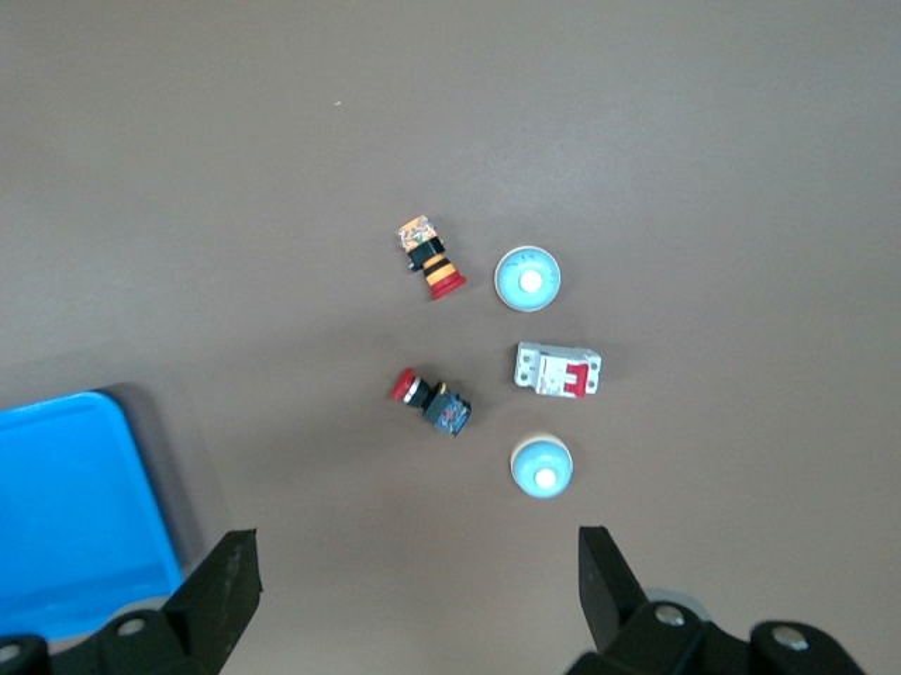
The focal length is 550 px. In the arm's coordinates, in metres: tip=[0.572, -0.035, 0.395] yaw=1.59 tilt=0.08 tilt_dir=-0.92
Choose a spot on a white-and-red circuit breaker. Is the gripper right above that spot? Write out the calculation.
White-and-red circuit breaker: at (555, 371)
Spot straight below the gripper: (464, 333)
Gap right in the picture: about 0.084 m
Gap up in the picture: about -0.026 m
Picture right, in the arm's axes = (cos(yaw), sin(yaw)) = (cos(1.59), sin(1.59)) = (-0.019, 1.000)
Picture up, in the arm's axes = (-sin(yaw), cos(yaw)) = (-1.000, -0.019)
Move = gap right * picture right + gap up * picture up = 0.084 * (-0.019, 1.000) + (-0.026) * (-1.000, -0.019) = (0.024, 0.084) m
New position = tip + move = (0.572, -0.035) + (0.024, 0.084) = (0.596, 0.049) m
Distance to move = sqrt(0.024^2 + 0.084^2) = 0.087 m
Lined up (within 0.02 m)? 0.087 >= 0.02, so no
